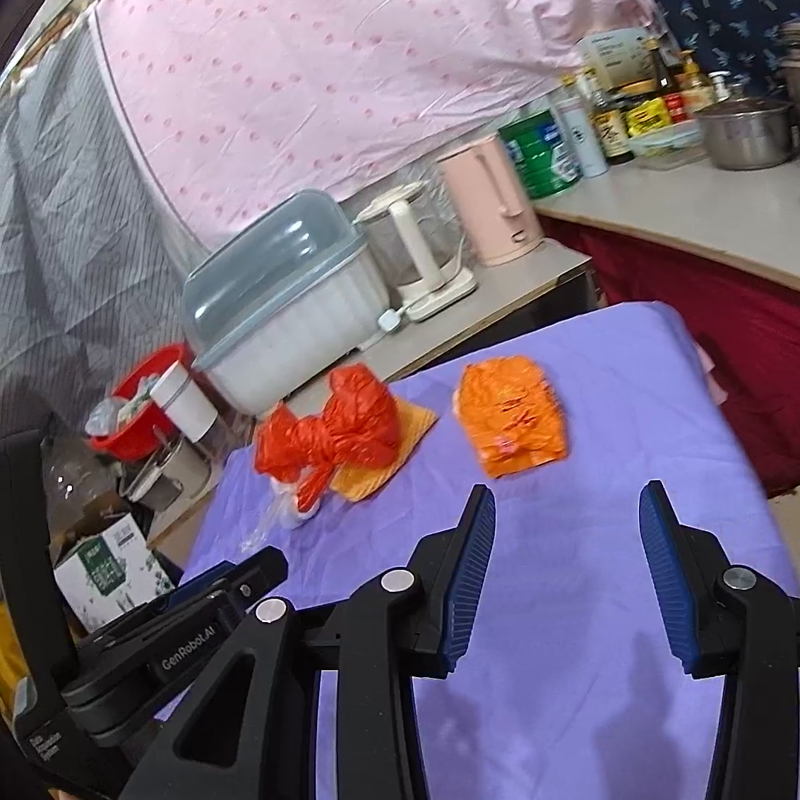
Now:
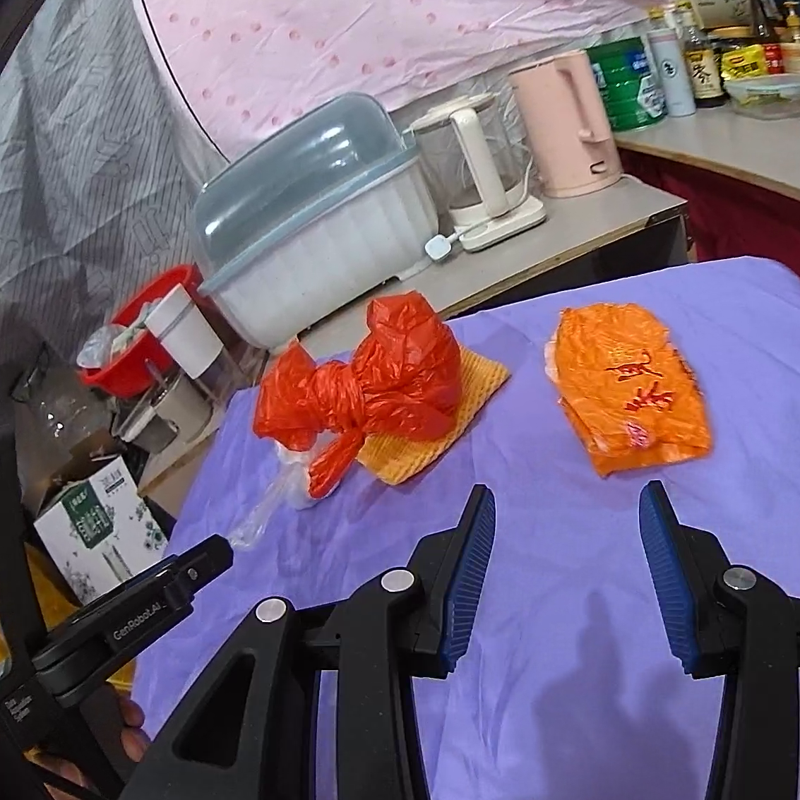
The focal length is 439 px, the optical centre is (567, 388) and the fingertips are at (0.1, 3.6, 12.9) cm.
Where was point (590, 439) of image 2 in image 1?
[479, 453]
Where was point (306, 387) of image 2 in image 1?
[291, 434]
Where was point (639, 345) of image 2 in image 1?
[521, 385]
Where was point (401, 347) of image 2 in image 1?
[354, 401]
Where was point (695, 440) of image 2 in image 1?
[550, 447]
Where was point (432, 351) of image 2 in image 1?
[375, 403]
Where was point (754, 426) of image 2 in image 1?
[606, 433]
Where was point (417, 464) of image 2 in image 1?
[372, 485]
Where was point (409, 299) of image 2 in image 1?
[356, 368]
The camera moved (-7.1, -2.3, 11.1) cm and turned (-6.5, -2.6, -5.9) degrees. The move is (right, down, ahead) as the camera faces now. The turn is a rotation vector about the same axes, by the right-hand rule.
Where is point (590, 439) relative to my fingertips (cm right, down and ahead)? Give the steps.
Same point in image 1: (479, 453)
Lens distortion: small
With the camera's turn undone = (479, 453) rotated by (6.5, 2.6, 5.9) degrees = (497, 394)
Disparity in x = 497 - 590 = -93 px
Pixels from centre = 497 - 567 = -70 px
Depth = (focal length × move right - pixels from centre × move ahead) / disparity = (439 × (-7.1) - (-70) × 11.1) / (-93) = (-3116.9 - (-777)) / (-93) = -2339.9 / (-93) = 25.2 cm
Right of the camera = (x - centre x) × depth / focal length = (590 - 567) × 25.2 / 439 = 1.3 cm
Down from the camera = (y - centre y) × depth / focal length = (439 - 388) × 25.2 / 439 = 2.9 cm
From the fingertips = (right, down, depth) - fingertips = (1.3, 2.9, 25.2) - (0.1, 3.6, 12.9) = (1.2, -0.7, 12.3) cm
Would closing now pinch that exact spot? no
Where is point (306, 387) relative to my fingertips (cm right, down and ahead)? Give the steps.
Same point in image 1: (291, 434)
Lens distortion: too large to triangulate
Depth ≈ 26.3 cm
Right of the camera ≈ -18.0 cm
Down from the camera ≈ -0.1 cm
From the fingertips = (right, down, depth) - fingertips = (-18.0, -0.1, 26.3) - (0.1, 3.6, 12.9) = (-18.1, -3.7, 13.4) cm
Would closing now pinch that exact spot? no
